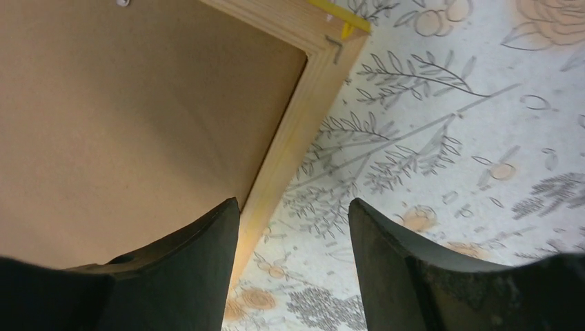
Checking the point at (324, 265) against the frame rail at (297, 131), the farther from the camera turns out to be the point at (324, 265).
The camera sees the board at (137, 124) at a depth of 15 centimeters.
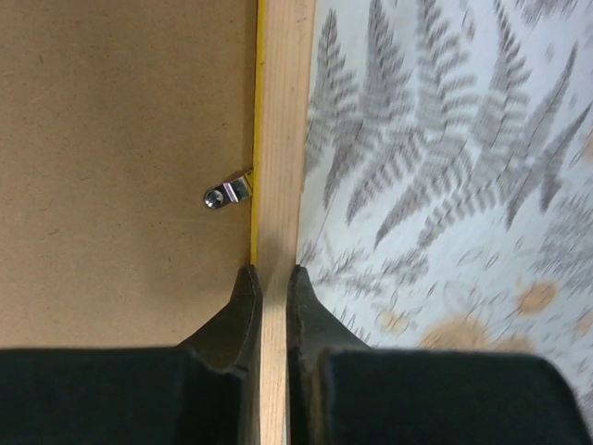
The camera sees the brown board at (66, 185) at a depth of 12 centimeters.
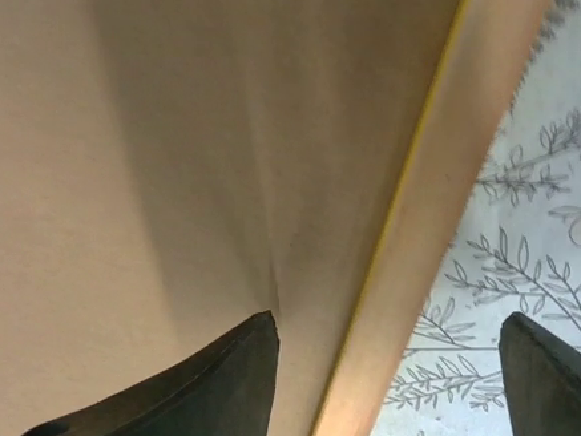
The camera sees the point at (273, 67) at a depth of 13 centimeters.
